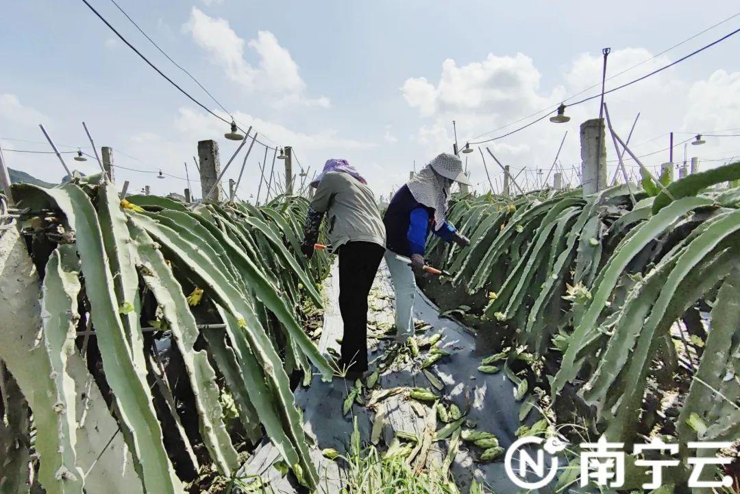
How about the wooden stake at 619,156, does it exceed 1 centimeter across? Yes
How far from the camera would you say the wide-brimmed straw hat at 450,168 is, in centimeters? Around 358.4 centimeters
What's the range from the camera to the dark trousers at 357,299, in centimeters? Around 311.8 centimeters
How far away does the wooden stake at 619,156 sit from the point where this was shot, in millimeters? Around 2438 millimeters
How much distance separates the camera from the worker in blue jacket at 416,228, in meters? Around 3.643 meters
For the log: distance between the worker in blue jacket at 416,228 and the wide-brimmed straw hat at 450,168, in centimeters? Around 49.0 centimeters
